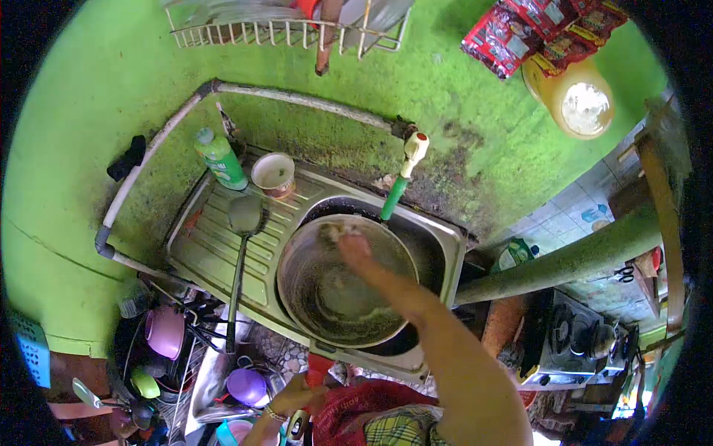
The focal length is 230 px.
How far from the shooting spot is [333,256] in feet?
2.045

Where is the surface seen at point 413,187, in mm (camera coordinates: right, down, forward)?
(142, -96, 501)

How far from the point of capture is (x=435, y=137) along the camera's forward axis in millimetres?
359

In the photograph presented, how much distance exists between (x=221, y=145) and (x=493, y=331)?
0.994 m

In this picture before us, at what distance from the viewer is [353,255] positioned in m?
0.552

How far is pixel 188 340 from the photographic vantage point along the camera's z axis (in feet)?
1.308

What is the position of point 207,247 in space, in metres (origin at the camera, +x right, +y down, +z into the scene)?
(-0.357, 0.044, 0.486)

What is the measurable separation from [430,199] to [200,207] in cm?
60.3

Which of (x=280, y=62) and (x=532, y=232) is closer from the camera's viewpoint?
(x=280, y=62)

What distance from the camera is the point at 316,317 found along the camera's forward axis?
51.5 cm

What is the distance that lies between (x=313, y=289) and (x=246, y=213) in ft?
0.837

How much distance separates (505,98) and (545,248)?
0.575 meters

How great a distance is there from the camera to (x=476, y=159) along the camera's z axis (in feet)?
1.164

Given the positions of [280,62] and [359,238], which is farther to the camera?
[359,238]

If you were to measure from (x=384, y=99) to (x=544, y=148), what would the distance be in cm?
28.3

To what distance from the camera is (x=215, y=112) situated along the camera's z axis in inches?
18.93

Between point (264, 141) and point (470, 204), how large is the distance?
556 mm

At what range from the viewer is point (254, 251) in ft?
1.658

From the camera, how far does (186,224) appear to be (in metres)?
0.499

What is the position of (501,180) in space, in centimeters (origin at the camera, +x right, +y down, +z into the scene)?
(29.5, -9.7, 36.9)

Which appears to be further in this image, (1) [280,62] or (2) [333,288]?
(2) [333,288]
